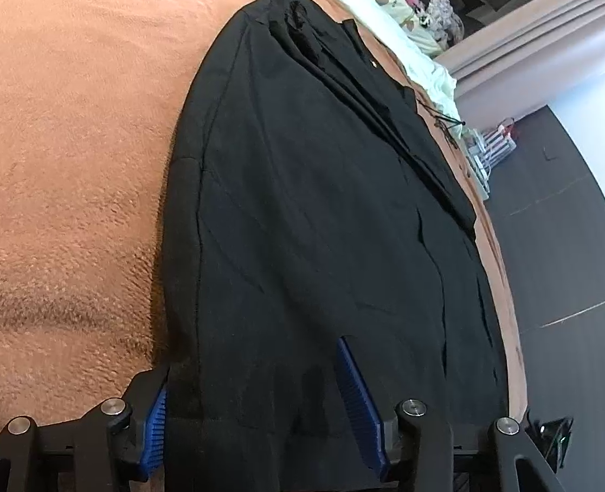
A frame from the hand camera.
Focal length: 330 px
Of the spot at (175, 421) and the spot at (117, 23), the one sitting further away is the spot at (117, 23).
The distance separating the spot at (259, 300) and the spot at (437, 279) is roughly 23.0 cm.
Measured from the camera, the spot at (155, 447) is 6.9 cm away.
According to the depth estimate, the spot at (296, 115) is 23.2 cm from the camera.
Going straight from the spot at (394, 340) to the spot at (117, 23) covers 27.9 cm.
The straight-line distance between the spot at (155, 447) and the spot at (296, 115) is 22.3 cm.
